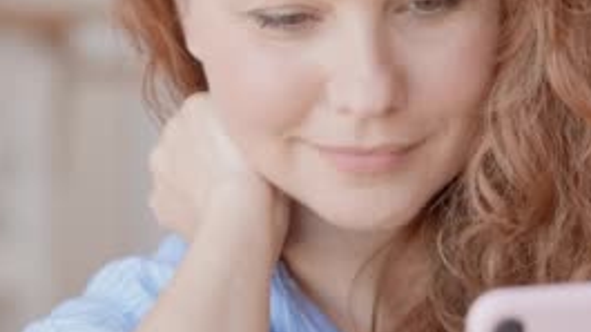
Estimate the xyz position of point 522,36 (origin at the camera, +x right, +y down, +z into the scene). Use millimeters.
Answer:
(130, -74, 1197)

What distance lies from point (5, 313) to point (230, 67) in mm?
3282

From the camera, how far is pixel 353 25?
1121 mm

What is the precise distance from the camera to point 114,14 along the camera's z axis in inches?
53.3

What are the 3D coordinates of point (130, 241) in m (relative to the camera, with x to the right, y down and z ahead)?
(-0.43, 0.20, 5.42)

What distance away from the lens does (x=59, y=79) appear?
4065 millimetres

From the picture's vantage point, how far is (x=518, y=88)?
1201 millimetres

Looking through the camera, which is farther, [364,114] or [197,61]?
[197,61]

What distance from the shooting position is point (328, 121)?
3.78ft

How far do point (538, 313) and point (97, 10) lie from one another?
4.24 meters

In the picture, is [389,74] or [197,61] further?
[197,61]

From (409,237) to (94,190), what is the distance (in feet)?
14.1

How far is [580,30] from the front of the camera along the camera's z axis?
123 cm

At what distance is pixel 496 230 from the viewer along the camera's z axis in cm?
124

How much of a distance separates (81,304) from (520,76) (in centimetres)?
32

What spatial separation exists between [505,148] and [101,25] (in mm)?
4014

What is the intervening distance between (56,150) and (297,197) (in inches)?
111

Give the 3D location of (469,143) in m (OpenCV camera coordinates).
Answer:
(0.10, -0.01, 1.22)

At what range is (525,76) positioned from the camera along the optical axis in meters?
1.20

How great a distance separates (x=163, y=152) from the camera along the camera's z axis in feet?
4.41
